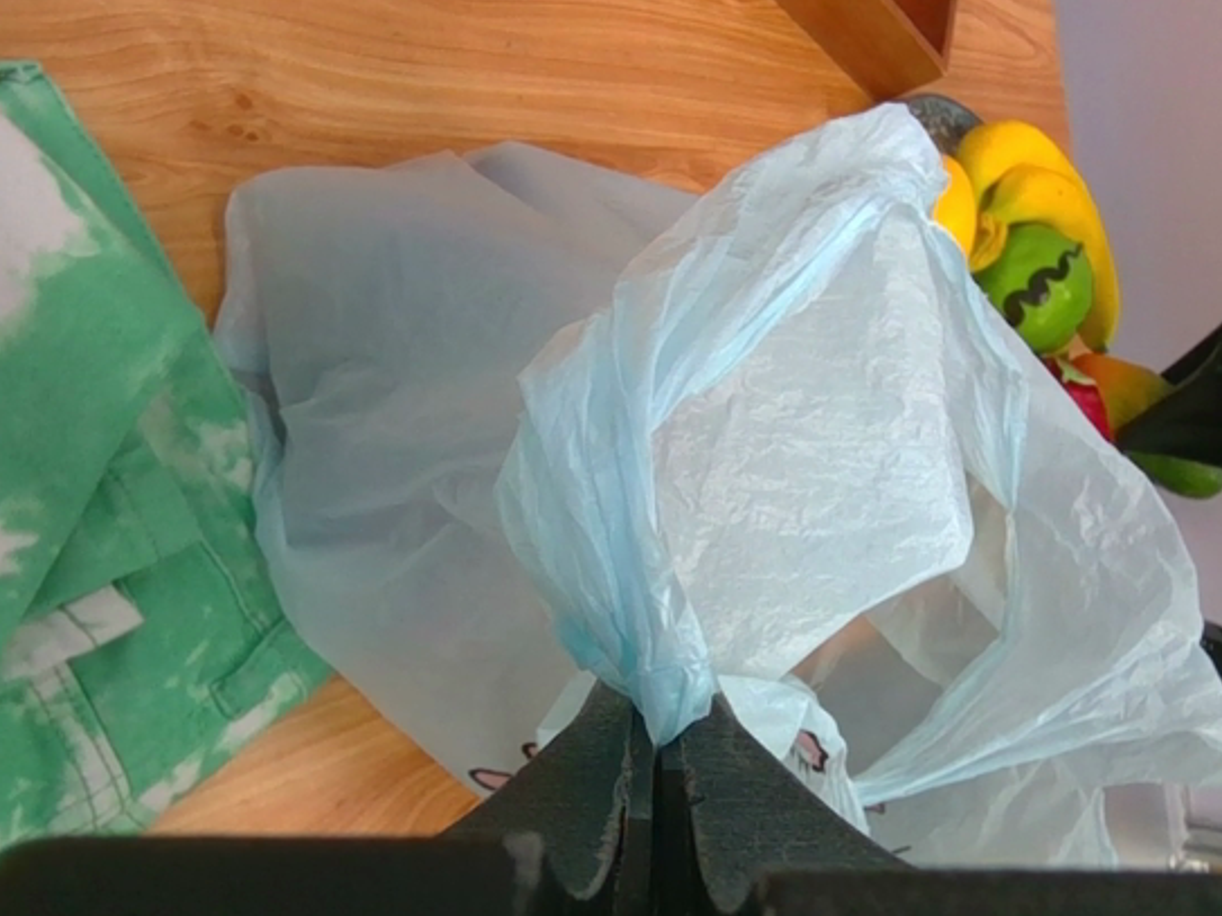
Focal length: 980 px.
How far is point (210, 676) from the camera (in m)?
0.284
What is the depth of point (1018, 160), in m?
0.583
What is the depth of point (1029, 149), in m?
0.587
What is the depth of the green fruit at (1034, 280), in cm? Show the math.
Actual size: about 6.5 cm
Edges: (999, 254), (1084, 318)
Size in the image = sqrt((1084 - 999)^2 + (318 - 254)^2) = 106 px
Distance from the camera = focal length * actual size / size in the image = 980 * 6.5 / 106 = 60.1 cm
